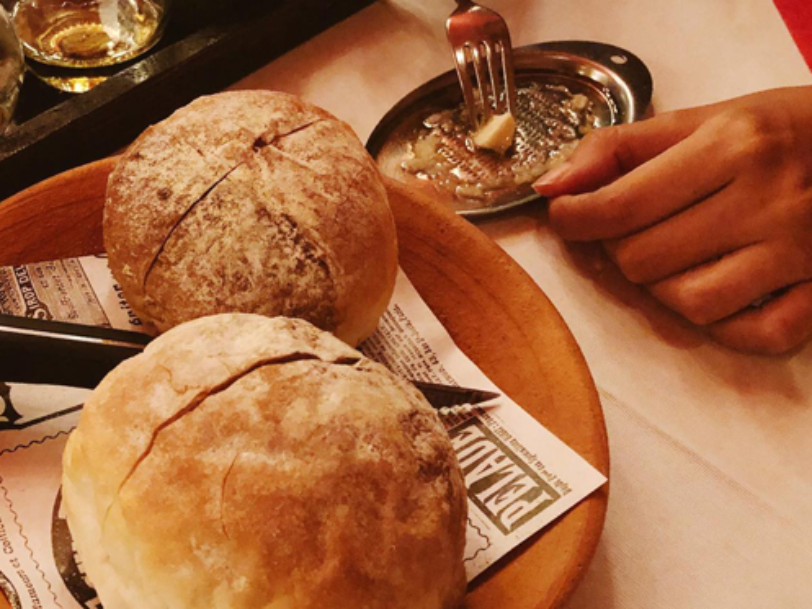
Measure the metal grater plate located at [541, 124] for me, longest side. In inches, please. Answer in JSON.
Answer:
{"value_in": 4.7}
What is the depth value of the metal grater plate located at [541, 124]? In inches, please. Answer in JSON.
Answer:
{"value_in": 22.6}
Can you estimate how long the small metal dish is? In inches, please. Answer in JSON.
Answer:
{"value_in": 4.9}
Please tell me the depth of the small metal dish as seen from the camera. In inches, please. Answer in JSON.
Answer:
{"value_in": 23.7}
